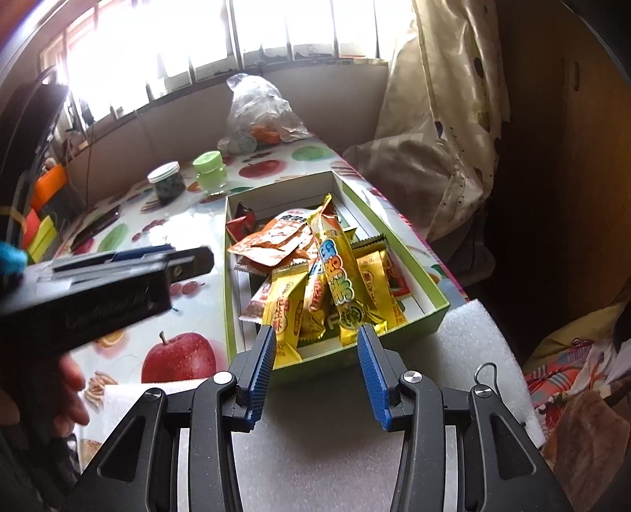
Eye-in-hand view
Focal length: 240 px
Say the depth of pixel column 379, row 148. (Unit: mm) Roughly 591 millimeters
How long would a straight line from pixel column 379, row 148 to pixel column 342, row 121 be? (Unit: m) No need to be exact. Roughly 0.16 meters
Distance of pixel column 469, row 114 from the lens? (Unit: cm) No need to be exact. Roughly 41 centimeters
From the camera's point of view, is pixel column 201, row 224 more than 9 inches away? Yes
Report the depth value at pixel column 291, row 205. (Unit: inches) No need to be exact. Roughly 12 inches
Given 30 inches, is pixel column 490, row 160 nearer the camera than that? Yes
